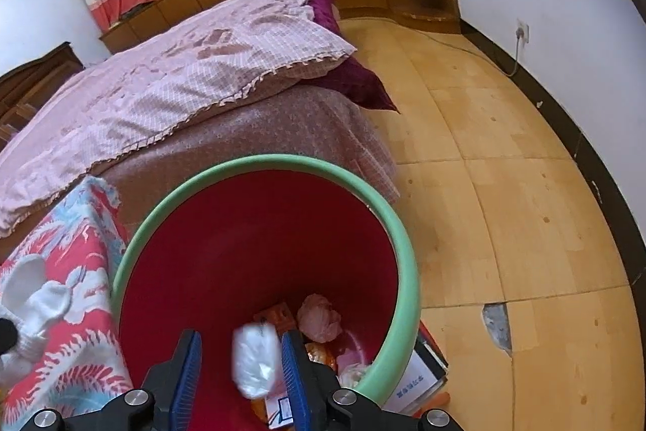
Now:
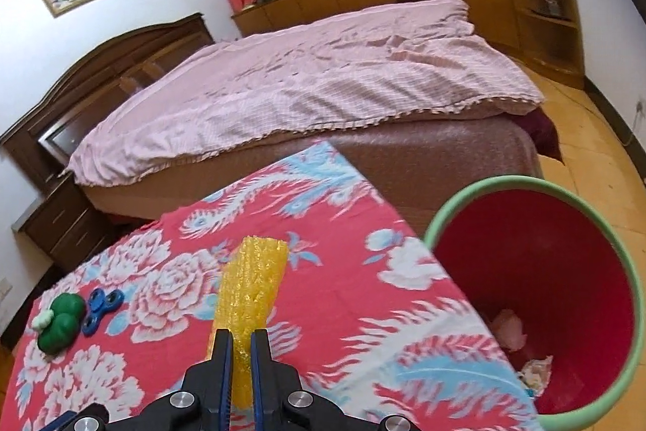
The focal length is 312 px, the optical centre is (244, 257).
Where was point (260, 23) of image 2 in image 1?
[127, 38]
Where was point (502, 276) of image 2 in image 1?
[274, 267]
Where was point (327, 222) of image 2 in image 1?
[54, 266]
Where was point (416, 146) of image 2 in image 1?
[210, 144]
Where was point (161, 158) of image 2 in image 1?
[22, 207]
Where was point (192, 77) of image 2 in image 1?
[58, 112]
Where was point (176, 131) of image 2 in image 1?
[31, 178]
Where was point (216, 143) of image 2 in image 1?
[58, 184]
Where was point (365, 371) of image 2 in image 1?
[40, 396]
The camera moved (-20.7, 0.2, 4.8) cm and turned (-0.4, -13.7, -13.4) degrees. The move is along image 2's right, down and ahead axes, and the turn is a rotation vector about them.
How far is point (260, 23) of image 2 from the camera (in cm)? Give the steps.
In image 1: (127, 38)
Lens distortion: too large to triangulate
Depth ≈ 253.1 cm
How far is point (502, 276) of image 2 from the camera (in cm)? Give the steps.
In image 1: (274, 267)
Lens distortion: too large to triangulate
Depth ≈ 28.8 cm
